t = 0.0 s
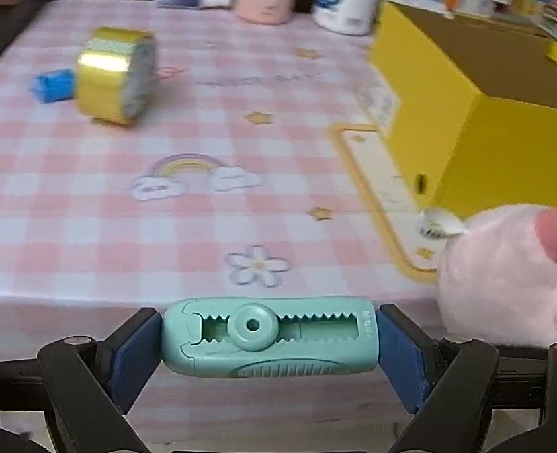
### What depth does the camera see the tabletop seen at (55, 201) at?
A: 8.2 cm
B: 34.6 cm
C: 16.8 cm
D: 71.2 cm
B

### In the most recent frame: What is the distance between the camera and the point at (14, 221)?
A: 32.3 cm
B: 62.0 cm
A

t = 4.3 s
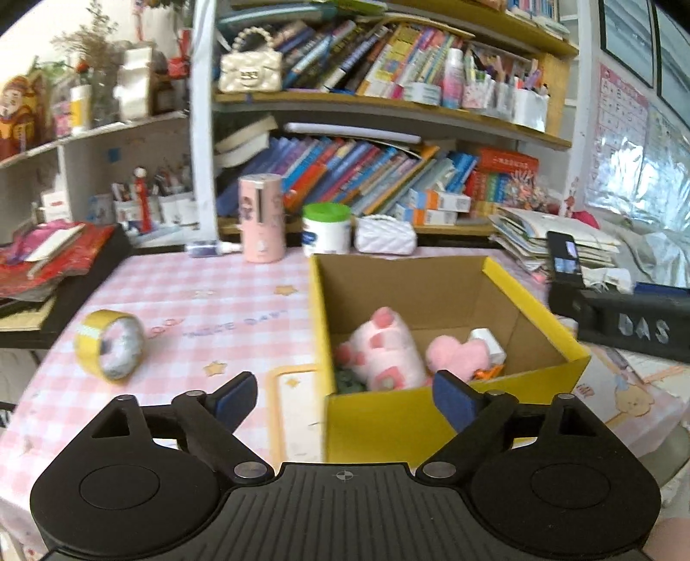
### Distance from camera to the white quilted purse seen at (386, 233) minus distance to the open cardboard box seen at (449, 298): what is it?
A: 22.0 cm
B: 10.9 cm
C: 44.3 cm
A

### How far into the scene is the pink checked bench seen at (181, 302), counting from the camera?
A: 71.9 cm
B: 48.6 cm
B

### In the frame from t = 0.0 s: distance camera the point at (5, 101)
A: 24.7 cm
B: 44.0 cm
B

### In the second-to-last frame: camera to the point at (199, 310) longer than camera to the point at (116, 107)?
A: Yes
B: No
B

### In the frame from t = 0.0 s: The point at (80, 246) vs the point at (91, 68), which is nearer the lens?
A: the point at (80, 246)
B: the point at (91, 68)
A

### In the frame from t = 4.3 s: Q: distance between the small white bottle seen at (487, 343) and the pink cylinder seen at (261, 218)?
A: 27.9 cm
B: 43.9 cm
B

